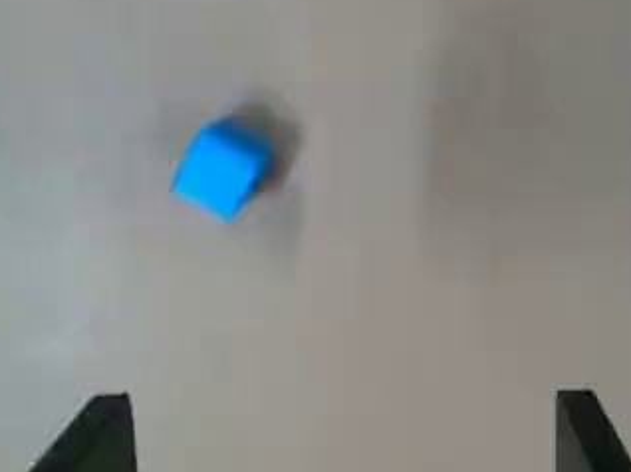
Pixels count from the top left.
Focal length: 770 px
Question: Is the blue cube's width under 0.04 meters?
Answer: yes

